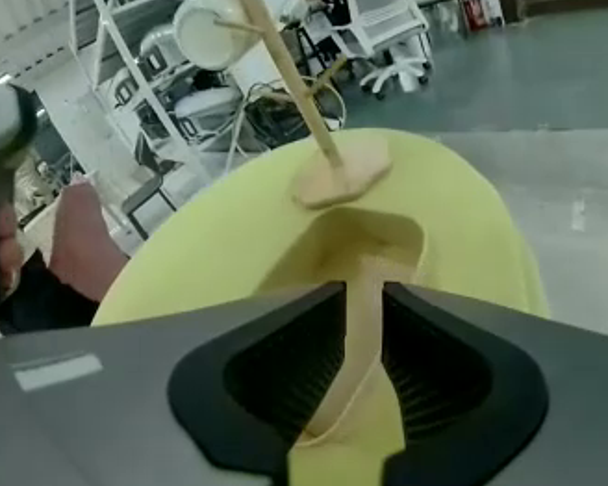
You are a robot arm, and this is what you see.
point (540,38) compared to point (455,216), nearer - Point (455,216)
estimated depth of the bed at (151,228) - Can't see any bed
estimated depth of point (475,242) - 21.0 cm
